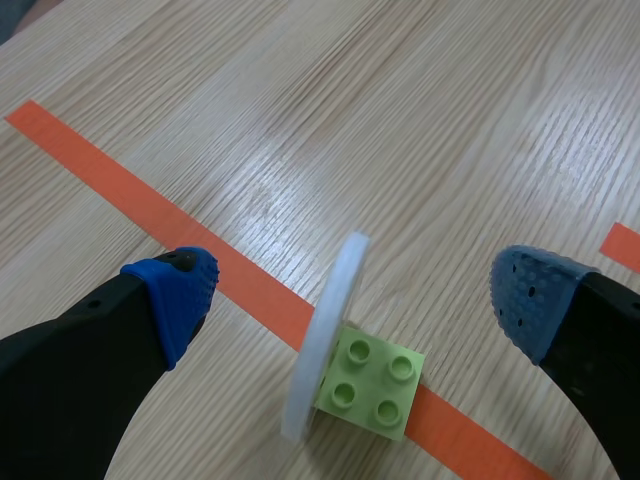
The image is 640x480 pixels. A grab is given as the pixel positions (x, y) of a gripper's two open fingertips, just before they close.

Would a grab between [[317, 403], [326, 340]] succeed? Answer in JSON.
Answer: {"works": false, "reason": "too_narrow"}

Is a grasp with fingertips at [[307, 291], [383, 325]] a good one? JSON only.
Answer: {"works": true}

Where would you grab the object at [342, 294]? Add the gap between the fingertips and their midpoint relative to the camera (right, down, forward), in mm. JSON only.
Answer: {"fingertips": [[291, 325], [375, 357]], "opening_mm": 30, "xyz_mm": [3, 32, 132]}

